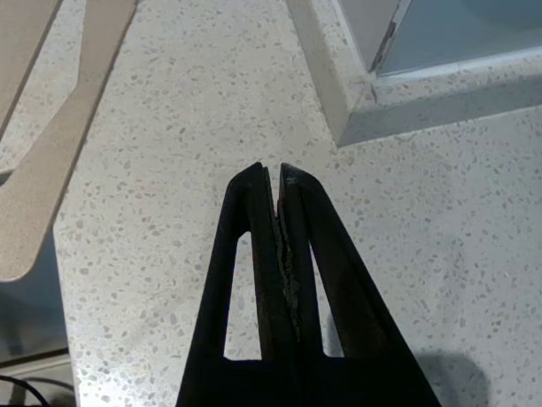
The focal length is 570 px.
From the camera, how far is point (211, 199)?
305 mm

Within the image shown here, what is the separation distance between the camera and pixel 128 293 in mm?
284

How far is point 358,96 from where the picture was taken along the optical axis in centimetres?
28.3

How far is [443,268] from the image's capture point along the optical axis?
30.3 cm

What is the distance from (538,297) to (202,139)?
193 millimetres

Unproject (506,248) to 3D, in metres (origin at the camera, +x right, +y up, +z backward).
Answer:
(0.121, -0.024, -0.310)

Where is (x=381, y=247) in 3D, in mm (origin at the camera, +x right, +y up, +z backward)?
(56, -23, -304)

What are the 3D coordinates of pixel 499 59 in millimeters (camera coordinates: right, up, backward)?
(113, 71, -296)

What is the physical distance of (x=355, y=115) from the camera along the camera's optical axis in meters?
0.287

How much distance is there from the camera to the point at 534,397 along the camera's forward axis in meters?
0.285

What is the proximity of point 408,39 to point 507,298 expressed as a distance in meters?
0.140

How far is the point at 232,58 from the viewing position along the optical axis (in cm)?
33.7

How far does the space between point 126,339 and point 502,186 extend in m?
0.215

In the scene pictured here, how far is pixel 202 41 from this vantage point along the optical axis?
1.116 ft

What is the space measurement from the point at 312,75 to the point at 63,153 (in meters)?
0.147

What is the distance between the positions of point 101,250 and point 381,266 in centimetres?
14.4

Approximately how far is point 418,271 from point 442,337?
0.034 m

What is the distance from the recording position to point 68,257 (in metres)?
0.289
